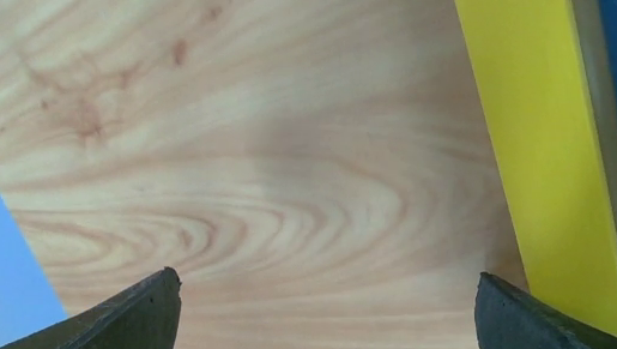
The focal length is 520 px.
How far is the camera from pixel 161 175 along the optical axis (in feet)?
0.692

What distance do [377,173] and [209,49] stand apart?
68 mm

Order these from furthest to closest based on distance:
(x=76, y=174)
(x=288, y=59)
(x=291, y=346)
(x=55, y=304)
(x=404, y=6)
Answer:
(x=55, y=304), (x=76, y=174), (x=291, y=346), (x=288, y=59), (x=404, y=6)

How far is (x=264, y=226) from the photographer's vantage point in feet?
0.624

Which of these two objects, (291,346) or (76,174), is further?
(76,174)

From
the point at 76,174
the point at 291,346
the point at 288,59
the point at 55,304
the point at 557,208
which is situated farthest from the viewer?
the point at 55,304

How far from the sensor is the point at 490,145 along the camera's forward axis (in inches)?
5.24

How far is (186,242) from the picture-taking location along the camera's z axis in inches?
8.67

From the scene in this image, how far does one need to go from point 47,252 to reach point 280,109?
0.651 ft

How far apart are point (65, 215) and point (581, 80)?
0.244m

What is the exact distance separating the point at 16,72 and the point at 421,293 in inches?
7.81

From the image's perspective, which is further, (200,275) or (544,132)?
(200,275)

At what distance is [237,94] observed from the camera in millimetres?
173

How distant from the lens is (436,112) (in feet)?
0.452

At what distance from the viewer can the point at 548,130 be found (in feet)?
0.346

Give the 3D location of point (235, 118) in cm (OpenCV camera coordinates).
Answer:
(-2.4, -1.8, 17.7)

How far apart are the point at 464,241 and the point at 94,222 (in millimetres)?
183

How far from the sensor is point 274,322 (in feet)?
0.685

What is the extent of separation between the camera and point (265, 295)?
20.5 cm

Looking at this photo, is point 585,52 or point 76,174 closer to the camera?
point 585,52

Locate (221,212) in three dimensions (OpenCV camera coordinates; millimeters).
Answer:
(-33, 15, 200)

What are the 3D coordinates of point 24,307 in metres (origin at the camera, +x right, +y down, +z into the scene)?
(-0.181, 0.085, 0.330)
